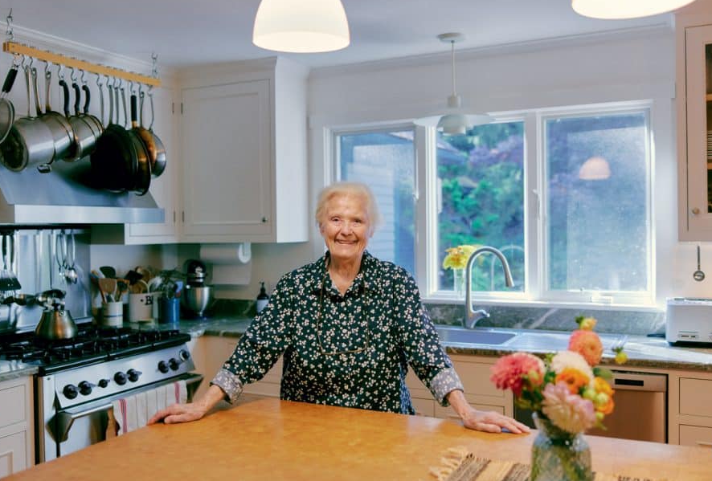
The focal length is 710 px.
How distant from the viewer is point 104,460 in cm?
166

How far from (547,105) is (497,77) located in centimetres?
31

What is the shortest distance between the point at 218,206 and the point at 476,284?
4.95 feet

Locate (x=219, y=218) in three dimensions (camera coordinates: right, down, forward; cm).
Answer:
(-77, -12, 402)

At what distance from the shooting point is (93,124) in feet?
10.6

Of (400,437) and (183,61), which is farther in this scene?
(183,61)

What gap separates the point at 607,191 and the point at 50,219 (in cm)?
262

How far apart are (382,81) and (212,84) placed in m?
0.96

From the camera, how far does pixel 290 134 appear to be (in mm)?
3983

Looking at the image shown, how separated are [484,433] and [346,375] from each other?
19.6 inches

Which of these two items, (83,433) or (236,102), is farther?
(236,102)

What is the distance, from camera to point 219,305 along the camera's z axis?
14.4 feet

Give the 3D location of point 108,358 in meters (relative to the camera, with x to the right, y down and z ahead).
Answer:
(-1.07, 0.51, 3.07)

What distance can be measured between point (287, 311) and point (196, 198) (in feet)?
6.75

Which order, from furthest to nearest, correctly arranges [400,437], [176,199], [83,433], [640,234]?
1. [176,199]
2. [640,234]
3. [83,433]
4. [400,437]

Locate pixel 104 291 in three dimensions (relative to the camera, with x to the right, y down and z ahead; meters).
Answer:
(-1.39, 0.28, 3.93)

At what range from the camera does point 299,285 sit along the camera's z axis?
2.25m

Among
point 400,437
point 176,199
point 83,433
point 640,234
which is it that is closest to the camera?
point 400,437

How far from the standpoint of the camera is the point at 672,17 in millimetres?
3068

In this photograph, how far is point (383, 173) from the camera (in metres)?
4.08

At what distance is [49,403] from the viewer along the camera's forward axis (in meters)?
2.81

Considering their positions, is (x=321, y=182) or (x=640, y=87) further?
(x=321, y=182)

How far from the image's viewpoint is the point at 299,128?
4.08 meters
